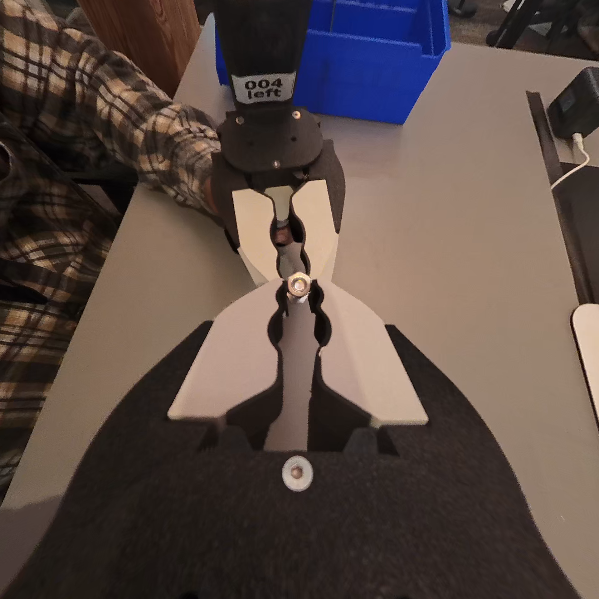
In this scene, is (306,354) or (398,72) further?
(398,72)

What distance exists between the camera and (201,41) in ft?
1.436

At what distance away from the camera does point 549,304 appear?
307 mm

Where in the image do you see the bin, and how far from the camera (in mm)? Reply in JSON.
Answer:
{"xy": [372, 74], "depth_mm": 326}

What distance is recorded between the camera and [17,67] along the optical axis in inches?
9.82

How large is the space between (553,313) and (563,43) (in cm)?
276.8

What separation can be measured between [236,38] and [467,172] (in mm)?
378

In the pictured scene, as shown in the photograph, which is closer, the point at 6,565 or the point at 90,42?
the point at 6,565

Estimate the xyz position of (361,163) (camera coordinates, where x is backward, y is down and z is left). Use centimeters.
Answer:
(-36.7, -19.8, -9.0)

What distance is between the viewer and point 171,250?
0.307 meters

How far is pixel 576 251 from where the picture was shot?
0.333m

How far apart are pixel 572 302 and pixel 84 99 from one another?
62.1 centimetres

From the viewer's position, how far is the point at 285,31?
0.120 m

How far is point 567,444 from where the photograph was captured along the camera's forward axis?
257mm

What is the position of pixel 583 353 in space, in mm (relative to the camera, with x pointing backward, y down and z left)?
(-285, 61, -322)

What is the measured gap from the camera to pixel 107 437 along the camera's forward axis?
0.058 m

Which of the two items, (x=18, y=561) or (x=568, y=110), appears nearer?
(x=18, y=561)

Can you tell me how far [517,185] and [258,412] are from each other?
1.590 ft
